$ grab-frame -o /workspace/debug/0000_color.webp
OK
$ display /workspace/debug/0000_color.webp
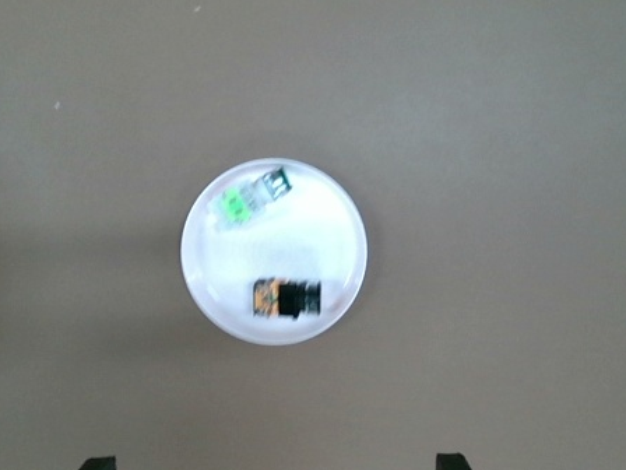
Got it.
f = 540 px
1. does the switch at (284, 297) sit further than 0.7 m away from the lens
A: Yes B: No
B
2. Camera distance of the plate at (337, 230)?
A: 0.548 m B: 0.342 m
A
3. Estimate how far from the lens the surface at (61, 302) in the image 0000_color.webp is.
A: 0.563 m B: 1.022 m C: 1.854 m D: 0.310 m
A
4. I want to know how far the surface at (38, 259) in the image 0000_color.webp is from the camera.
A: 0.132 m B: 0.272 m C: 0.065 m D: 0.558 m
D
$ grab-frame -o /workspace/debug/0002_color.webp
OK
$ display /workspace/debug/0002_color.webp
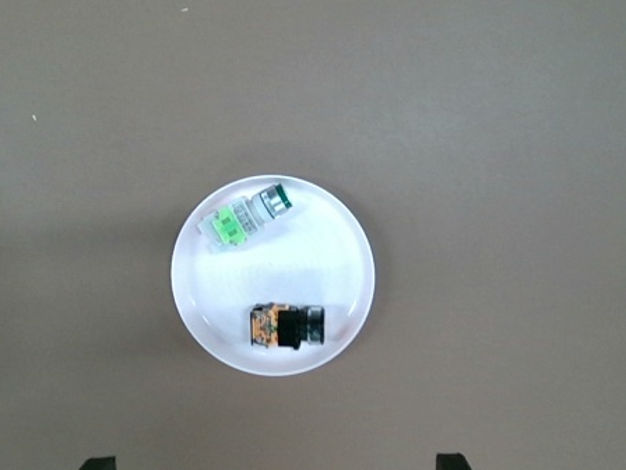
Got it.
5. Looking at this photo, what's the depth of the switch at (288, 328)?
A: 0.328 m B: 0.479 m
B
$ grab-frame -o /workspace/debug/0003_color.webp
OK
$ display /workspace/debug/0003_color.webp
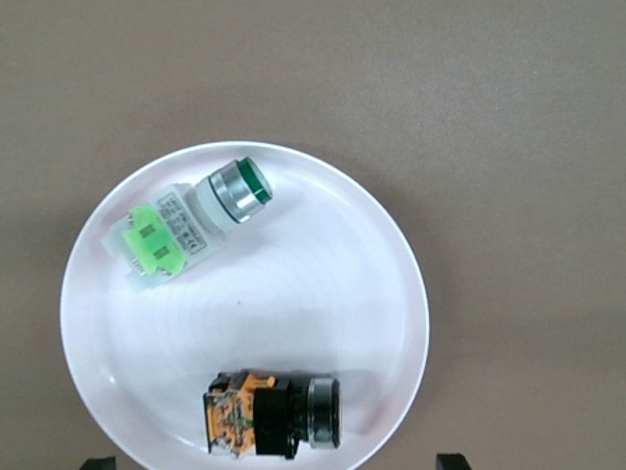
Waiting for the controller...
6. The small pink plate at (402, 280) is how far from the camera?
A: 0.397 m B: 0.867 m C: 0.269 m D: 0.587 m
C
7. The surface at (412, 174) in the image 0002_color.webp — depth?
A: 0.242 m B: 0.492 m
B
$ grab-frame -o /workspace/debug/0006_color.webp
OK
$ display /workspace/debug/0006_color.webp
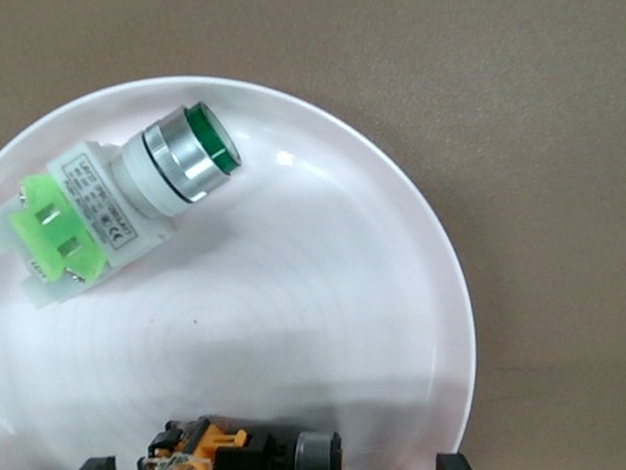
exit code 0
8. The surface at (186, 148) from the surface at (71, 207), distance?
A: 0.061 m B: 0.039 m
B
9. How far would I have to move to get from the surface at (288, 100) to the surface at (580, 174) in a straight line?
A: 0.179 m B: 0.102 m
B
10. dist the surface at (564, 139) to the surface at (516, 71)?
0.028 m.
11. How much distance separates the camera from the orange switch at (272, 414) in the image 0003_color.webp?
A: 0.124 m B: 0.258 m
B
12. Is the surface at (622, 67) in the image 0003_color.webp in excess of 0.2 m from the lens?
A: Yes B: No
A
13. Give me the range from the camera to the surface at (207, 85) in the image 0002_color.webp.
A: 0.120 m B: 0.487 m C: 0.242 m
B
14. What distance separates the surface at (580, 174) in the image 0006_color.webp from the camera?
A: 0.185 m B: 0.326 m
A
